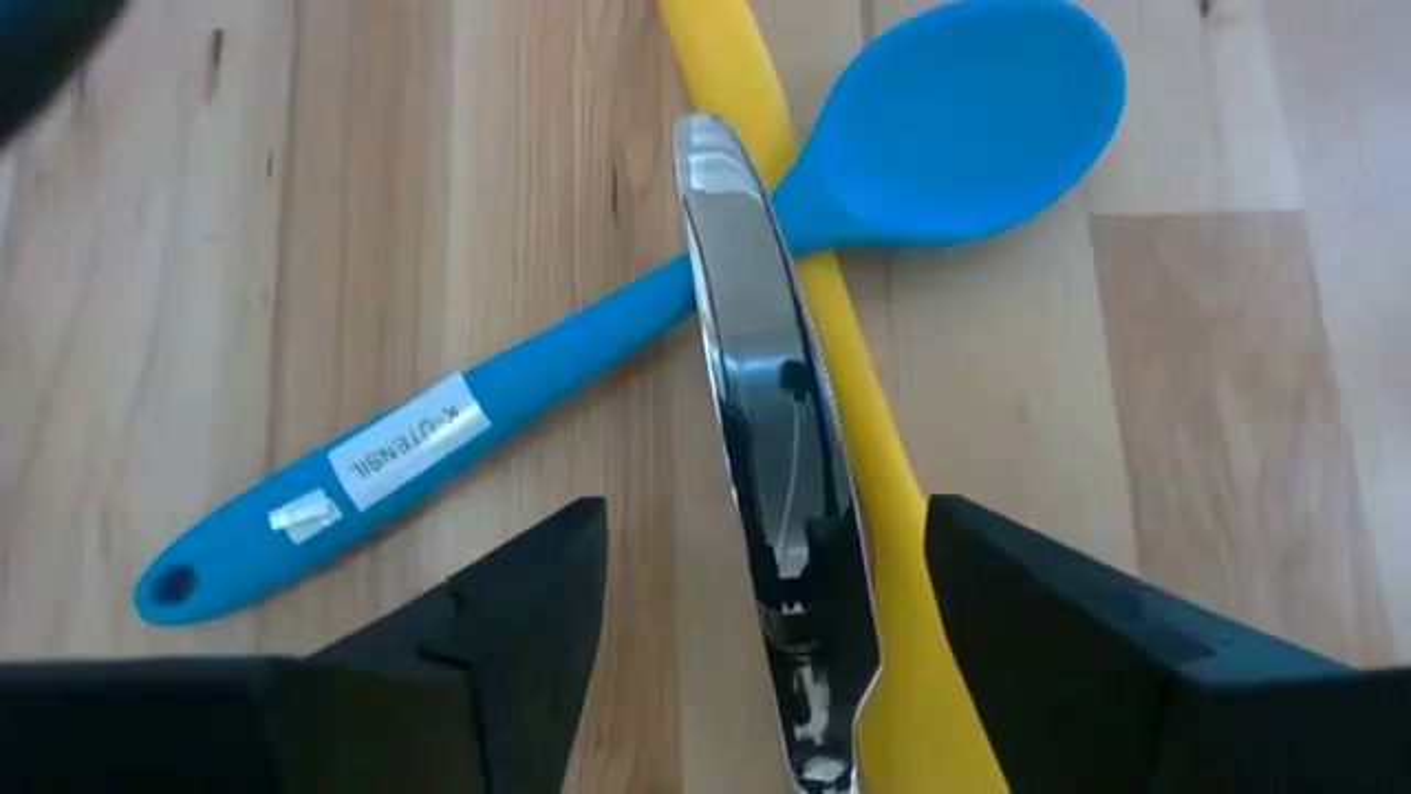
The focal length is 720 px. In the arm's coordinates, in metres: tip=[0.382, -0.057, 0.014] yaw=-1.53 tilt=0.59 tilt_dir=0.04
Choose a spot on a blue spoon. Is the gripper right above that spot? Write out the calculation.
Blue spoon: at (664, 312)
Going straight down, the gripper lands at: (773, 530)
Gap right in the picture ~ -0.018 m
Gap up in the picture ~ 0.038 m
Picture right, in the arm's axes = (cos(yaw), sin(yaw)) = (cos(-1.53), sin(-1.53)) = (0.041, -0.999)
Picture up, in the arm's axes = (-sin(yaw), cos(yaw)) = (0.999, 0.041)
Move = gap right * picture right + gap up * picture up = -0.018 * (0.041, -0.999) + 0.038 * (0.999, 0.041) = (0.037, 0.020) m
Goal = tip + move = (0.382, -0.057) + (0.037, 0.020) = (0.419, -0.037) m
Length of the move = sqrt(0.037**2 + 0.020**2) = 0.042 m
Lined up (within 0.02 m)? 0.042 >= 0.02, so no
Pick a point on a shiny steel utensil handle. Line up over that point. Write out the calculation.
Shiny steel utensil handle: at (761, 444)
Going straight down, the gripper lands at: (773, 530)
Gap right in the picture ~ -0.001 m
Gap up in the picture ~ 0.014 m
Picture right, in the arm's axes = (cos(yaw), sin(yaw)) = (cos(-1.53), sin(-1.53)) = (0.041, -0.999)
Picture up, in the arm's axes = (-sin(yaw), cos(yaw)) = (0.999, 0.041)
Move = gap right * picture right + gap up * picture up = -0.001 * (0.041, -0.999) + 0.014 * (0.999, 0.041) = (0.014, 0.002) m
Goal = tip + move = (0.382, -0.057) + (0.014, 0.002) = (0.396, -0.055) m
Length of the move = sqrt(0.014**2 + 0.002**2) = 0.014 m
Lined up already (within 0.02 m)? 0.014 < 0.02, so yes
